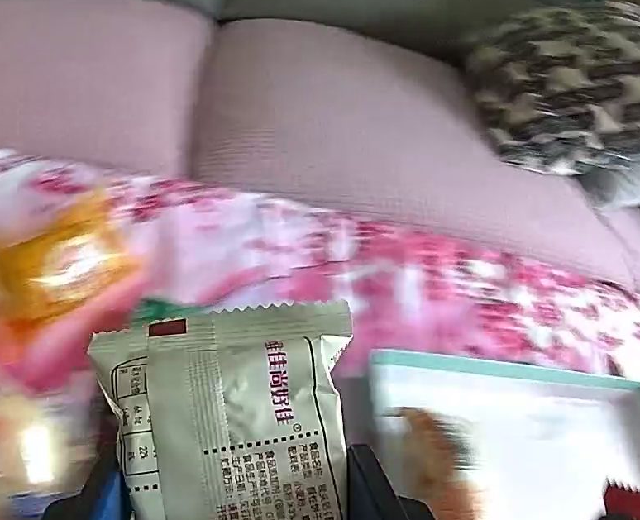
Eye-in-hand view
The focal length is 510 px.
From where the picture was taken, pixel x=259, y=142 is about 0.49 m away.
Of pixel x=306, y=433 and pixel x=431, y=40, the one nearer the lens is pixel x=306, y=433.
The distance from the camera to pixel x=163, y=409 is 0.10 m.
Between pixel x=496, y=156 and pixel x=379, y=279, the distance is 0.33 m.
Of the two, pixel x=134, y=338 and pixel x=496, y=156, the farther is pixel x=496, y=156.
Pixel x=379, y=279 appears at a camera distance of 0.38 m.
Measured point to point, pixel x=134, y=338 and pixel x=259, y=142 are 0.40 m apart.
